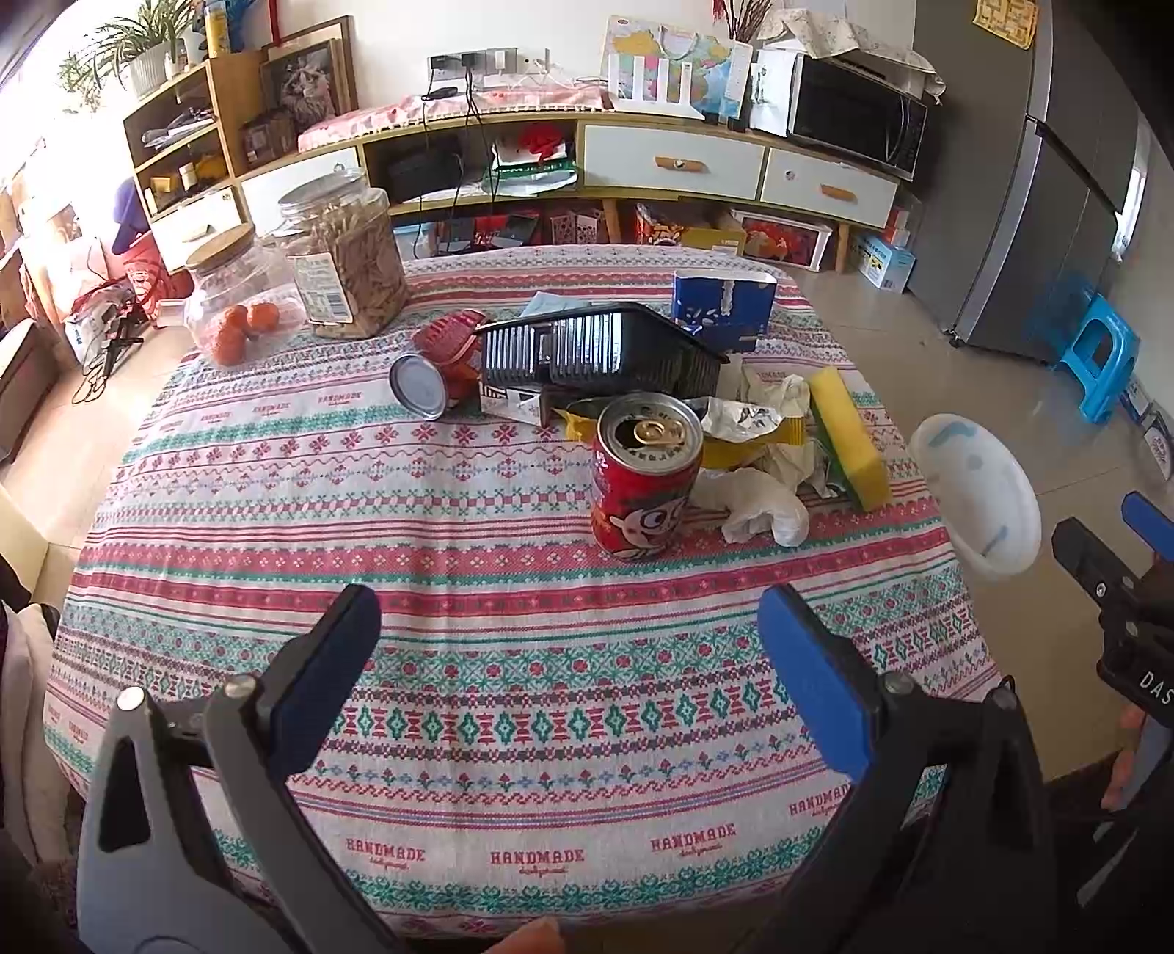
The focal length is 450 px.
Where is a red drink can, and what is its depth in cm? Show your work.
Position in the image: (650, 439)
Edge pixels: (593, 470), (693, 483)
Apparent size = sqrt((693 - 593)^2 + (483 - 470)^2) = 101 px
Physical size: about 4.6 cm
Distance = focal length * physical size / apparent size = 450 * 4.6 / 101 = 20.5 cm
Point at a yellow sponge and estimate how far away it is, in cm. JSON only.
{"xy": [866, 472], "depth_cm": 22.5}
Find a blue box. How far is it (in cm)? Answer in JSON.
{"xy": [723, 306], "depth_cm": 36.0}
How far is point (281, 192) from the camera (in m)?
0.847
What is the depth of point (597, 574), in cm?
24.3
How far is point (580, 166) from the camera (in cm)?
93.0
